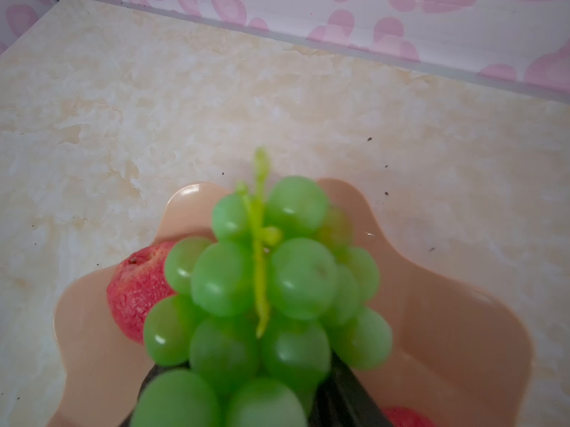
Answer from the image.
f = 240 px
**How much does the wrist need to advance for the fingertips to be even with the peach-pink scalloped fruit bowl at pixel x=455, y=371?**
1.1 centimetres

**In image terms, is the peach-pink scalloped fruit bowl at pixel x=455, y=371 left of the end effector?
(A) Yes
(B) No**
B

